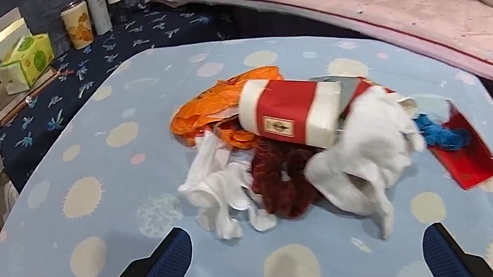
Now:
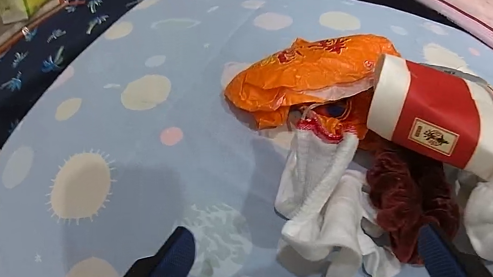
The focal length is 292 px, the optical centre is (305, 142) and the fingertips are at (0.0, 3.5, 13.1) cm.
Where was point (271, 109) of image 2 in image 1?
[191, 131]
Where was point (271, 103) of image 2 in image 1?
[190, 126]
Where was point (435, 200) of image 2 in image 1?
[298, 172]
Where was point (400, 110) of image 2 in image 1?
[255, 114]
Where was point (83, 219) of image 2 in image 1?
[85, 215]
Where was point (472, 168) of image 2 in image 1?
[312, 142]
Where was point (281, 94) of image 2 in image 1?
[196, 120]
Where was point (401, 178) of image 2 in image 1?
[263, 158]
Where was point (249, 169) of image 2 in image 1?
[183, 171]
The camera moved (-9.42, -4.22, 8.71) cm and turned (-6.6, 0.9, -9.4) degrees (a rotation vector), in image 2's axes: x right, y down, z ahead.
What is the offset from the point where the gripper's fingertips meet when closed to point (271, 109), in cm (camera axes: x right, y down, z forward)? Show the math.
Match in image 1: (191, 131)
Lens distortion: too large to triangulate
Depth ~ 19.5 cm
Right of the camera = (x - centre x) * depth / focal length = (271 - 305) * 19.5 / 292 = -2.3 cm
Down from the camera = (y - centre y) * depth / focal length = (109 - 142) * 19.5 / 292 = -2.2 cm
Offset = (right, down, depth) - fingertips = (-2.3, -2.2, 19.5) - (0.0, 3.5, 13.1) = (-2.3, -5.7, 6.4) cm
Would closing now pinch that exact spot? no
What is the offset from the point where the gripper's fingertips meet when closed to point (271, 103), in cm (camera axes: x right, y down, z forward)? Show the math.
Match in image 1: (190, 126)
Lens distortion: too large to triangulate
Depth ~ 19.4 cm
Right of the camera = (x - centre x) * depth / focal length = (271 - 305) * 19.4 / 292 = -2.3 cm
Down from the camera = (y - centre y) * depth / focal length = (103 - 142) * 19.4 / 292 = -2.6 cm
Offset = (right, down, depth) - fingertips = (-2.3, -2.6, 19.4) - (0.0, 3.5, 13.1) = (-2.3, -6.1, 6.3) cm
Would closing now pinch that exact spot? no
